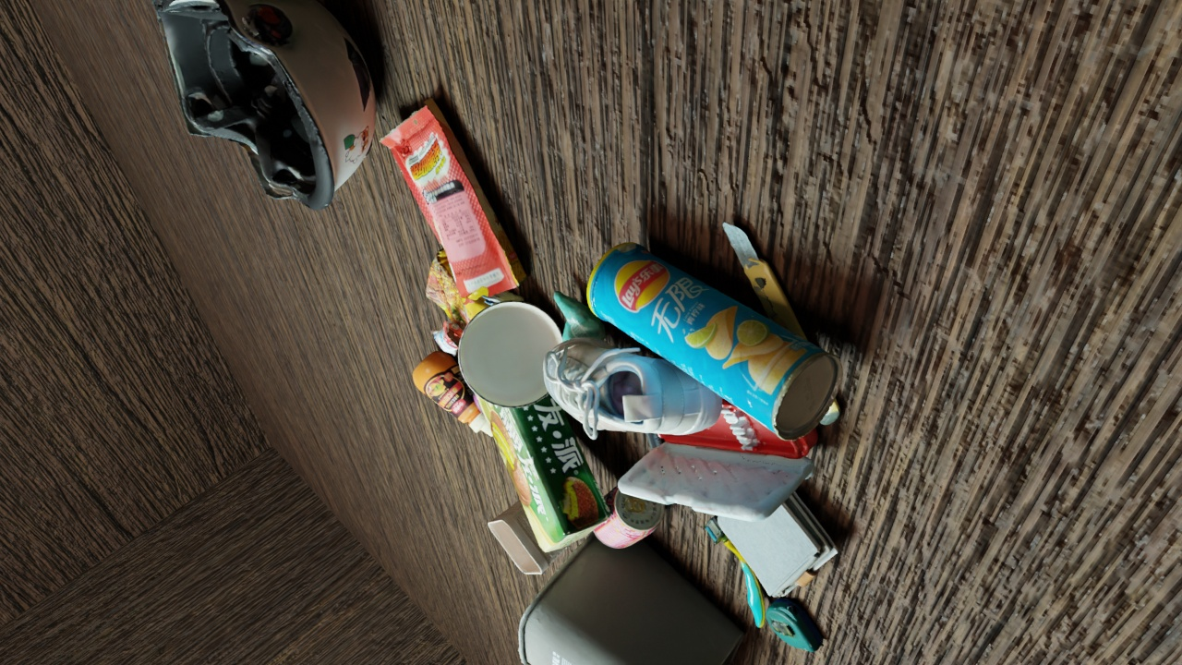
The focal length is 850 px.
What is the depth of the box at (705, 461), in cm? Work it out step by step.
Edges: (618, 487), (815, 434)
Real size across the view ≈ 17.9 cm
Size in pixels = √((815 − 618)² + (487 − 434)²) = 204 px
Depth = focal length × real size / size in pixels = 850 × 17.9 / 204 = 74.6 cm
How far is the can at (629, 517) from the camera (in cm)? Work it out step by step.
Edges: (642, 499), (614, 548)
Real size across the view ≈ 6.6 cm
Size in pixels = √((642 − 614)² + (548 − 499)²) = 56 px
Depth = focal length × real size / size in pixels = 850 × 6.6 / 56 = 100.2 cm
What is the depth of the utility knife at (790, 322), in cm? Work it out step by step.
Edges: (733, 224), (834, 423)
Real size across the view ≈ 16.9 cm
Size in pixels = √((834 − 733)² + (423 − 224)²) = 223 px
Depth = focal length × real size / size in pixels = 850 × 16.9 / 223 = 64.4 cm
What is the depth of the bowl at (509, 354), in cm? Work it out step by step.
Edges: (459, 341), (561, 341)
Real size across the view ≈ 11.4 cm
Size in pixels = 561 − 459 = 102 px
Depth = focal length × real size / size in pixels = 850 × 11.4 / 102 = 95.0 cm
